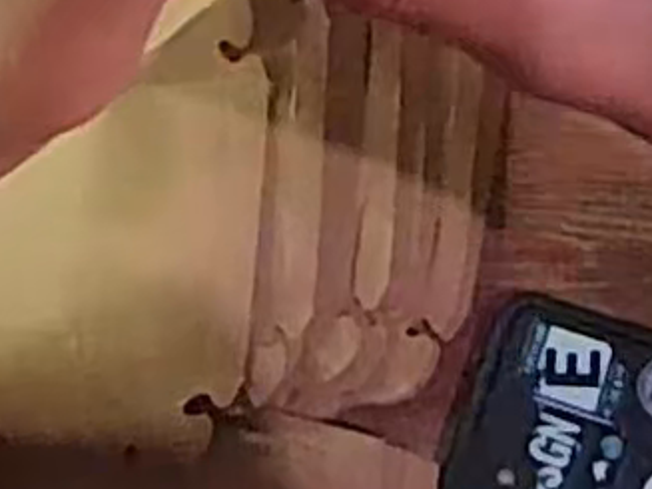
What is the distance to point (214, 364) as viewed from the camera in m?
0.387

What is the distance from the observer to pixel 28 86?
14.0cm

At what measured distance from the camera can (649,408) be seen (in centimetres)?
39.8

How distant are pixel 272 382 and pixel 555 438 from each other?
92 mm

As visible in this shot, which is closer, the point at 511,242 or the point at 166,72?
the point at 166,72

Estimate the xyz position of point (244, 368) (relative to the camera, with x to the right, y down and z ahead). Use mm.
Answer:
(-24, 37, 386)

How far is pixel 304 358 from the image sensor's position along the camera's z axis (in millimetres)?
393

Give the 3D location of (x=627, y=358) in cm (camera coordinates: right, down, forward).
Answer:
(9.6, 3.6, 40.4)

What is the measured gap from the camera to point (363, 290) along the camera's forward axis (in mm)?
400

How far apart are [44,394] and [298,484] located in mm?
79

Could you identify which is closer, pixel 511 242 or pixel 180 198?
pixel 180 198

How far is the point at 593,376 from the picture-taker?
40.4 centimetres

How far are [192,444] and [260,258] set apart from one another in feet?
0.195

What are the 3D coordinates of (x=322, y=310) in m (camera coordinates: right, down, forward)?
(-0.001, 0.020, 0.393)

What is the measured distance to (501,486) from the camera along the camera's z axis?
402mm

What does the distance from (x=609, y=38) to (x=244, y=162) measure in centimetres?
23.0

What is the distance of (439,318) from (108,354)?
0.104m

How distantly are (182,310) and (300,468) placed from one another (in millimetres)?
60

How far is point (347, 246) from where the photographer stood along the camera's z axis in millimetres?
397

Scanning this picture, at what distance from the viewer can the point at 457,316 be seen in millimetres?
417
